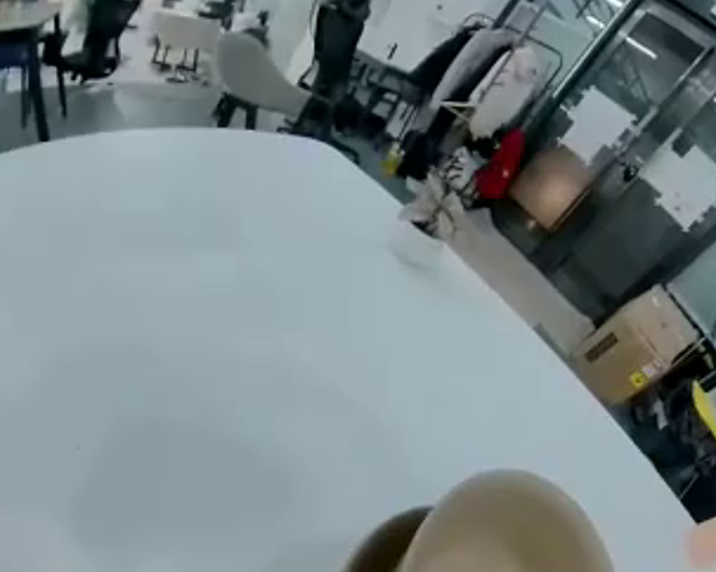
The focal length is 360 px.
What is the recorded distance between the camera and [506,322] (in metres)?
0.44

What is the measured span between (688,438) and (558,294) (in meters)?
1.84

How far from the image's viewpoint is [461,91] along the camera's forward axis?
313.7 cm

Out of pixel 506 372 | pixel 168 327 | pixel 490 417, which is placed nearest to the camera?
pixel 168 327

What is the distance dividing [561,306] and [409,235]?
121.87 inches

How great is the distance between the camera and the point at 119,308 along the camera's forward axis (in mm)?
239

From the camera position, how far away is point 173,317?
0.25 meters

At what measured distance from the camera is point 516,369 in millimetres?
373

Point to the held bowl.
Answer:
[518, 537]

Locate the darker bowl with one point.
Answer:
(367,551)

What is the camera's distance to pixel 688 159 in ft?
7.66

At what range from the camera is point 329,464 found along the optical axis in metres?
0.21

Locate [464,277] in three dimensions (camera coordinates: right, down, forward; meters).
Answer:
(0.141, -0.015, 0.483)

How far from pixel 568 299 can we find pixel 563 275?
0.23m

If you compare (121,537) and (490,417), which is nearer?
(121,537)

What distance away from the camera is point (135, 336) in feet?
0.74

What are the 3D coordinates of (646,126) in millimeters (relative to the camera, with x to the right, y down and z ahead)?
(2288, -1525, 2565)

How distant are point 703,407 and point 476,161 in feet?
8.79

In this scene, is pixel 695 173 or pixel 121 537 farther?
pixel 695 173
